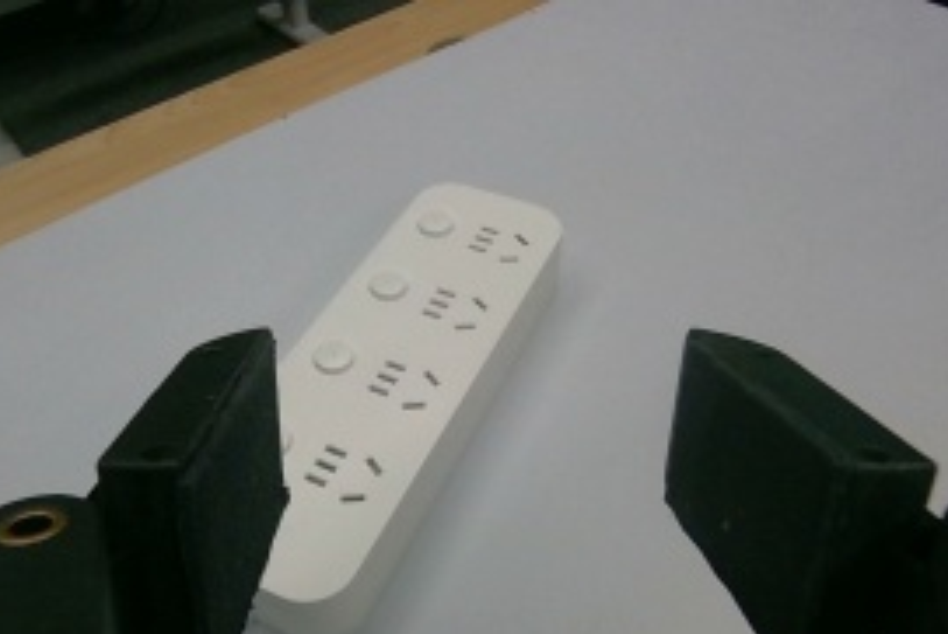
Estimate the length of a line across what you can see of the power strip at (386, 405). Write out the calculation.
Real size ≈ 7.0 cm
Endpoints: (292, 351), (458, 447)
Apparent size = √((458 - 292)² + (447 - 351)²) = 192 px
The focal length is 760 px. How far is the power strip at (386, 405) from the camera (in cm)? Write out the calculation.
Distance = focal length × real size / apparent size = 760 × 7.0 / 192 = 27.7 cm
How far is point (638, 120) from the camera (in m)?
0.429
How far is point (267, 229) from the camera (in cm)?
37.3
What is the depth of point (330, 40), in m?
0.526
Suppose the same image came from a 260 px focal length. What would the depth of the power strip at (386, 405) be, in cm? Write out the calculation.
Distance = focal length × real size / apparent size = 260 × 7.0 / 192 = 9.5 cm
